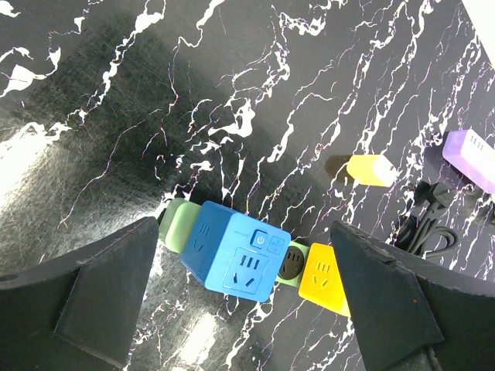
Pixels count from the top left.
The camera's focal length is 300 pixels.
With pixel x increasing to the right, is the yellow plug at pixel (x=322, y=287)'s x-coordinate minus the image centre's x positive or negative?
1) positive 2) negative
1
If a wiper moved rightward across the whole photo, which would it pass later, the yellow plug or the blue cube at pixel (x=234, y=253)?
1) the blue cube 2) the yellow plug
2
